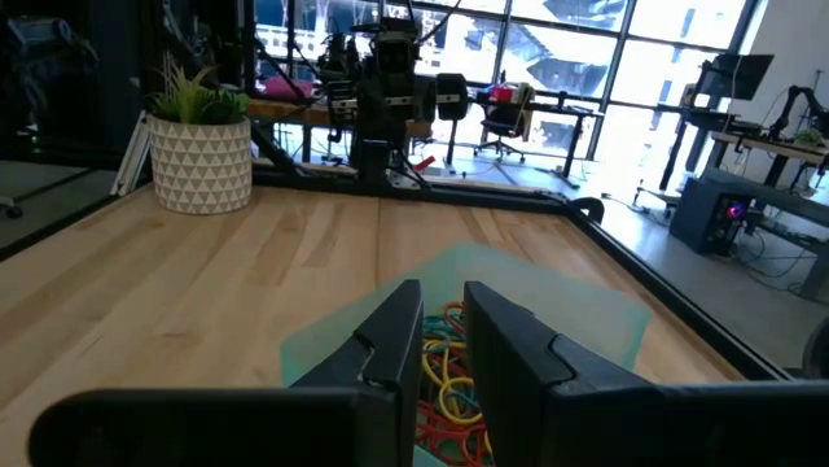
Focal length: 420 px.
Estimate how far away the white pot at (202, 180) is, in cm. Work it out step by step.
Actual span ≈ 11.6 cm
Opposite edges: (199, 126), (199, 213)
Apparent span = 213 - 126 = 87 px
Distance = focal length · actual span / apparent span = 420 · 11.6 / 87 = 56.0 cm
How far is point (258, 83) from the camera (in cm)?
190.1
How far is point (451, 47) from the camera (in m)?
4.384
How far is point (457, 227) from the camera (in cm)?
66.5
